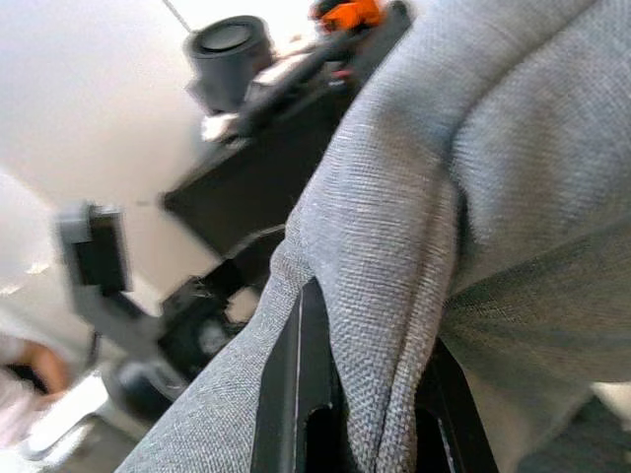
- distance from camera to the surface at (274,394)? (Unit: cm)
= 6.6
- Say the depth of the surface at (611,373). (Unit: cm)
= 10.6
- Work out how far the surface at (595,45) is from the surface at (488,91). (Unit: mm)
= 17
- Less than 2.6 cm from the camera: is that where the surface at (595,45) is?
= No
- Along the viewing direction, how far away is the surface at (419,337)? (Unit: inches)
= 2.5
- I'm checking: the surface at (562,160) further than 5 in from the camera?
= No
